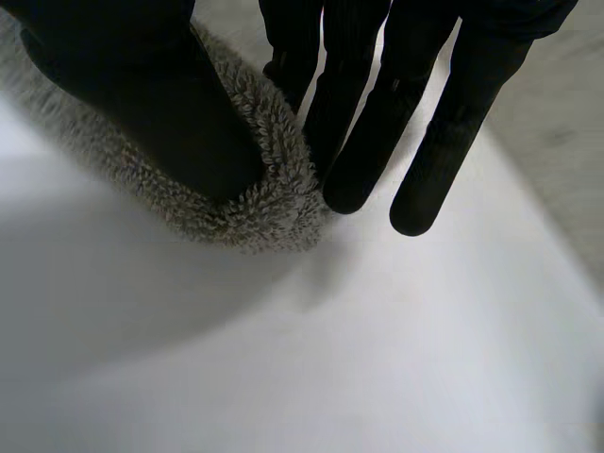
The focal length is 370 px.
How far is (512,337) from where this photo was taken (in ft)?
0.873

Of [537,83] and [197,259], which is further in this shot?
[537,83]

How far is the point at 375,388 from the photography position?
15.9 centimetres

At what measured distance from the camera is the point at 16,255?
3.95 inches

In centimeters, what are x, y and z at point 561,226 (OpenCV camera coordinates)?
(39.0, 0.5, 54.8)

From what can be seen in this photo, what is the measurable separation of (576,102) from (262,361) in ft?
1.947

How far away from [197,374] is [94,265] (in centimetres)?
4.6

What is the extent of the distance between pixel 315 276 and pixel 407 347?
0.062 meters

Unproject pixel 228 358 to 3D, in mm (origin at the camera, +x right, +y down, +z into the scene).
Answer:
(-23, 45, 124)

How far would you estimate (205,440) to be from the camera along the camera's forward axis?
0.351 ft

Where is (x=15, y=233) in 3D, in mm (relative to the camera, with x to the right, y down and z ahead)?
(-79, 3, 103)

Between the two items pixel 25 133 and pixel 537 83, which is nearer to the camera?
pixel 25 133

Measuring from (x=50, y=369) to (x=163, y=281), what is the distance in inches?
1.53

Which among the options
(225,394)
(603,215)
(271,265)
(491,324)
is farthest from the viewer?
(603,215)

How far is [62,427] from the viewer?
0.301 ft

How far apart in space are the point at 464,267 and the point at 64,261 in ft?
0.828

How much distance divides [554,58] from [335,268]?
1.792 feet

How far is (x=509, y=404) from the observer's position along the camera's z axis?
0.219 m

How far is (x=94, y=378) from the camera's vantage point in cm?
9.8

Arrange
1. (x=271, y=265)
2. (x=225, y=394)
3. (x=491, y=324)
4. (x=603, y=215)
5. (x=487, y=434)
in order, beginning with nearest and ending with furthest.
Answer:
(x=225, y=394)
(x=271, y=265)
(x=487, y=434)
(x=491, y=324)
(x=603, y=215)

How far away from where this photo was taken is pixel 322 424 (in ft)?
0.439

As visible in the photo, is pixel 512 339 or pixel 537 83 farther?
pixel 537 83

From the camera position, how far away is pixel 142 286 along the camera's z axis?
0.385ft
